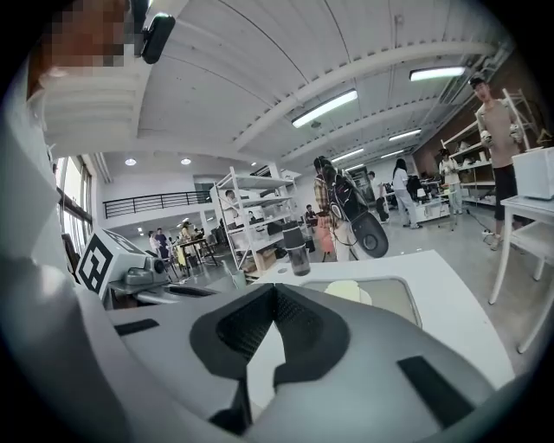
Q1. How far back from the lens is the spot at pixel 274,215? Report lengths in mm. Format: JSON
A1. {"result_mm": 2883}

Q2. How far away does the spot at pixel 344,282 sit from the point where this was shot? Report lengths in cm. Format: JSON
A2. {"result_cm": 36.2}

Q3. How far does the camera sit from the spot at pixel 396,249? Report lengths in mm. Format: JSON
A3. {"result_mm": 1741}

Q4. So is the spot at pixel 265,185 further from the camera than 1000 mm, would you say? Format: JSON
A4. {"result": true}

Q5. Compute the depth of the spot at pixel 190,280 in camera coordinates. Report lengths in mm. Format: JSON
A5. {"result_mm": 2154}

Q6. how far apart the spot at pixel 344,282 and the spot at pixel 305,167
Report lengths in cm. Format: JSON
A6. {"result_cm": 565.5}

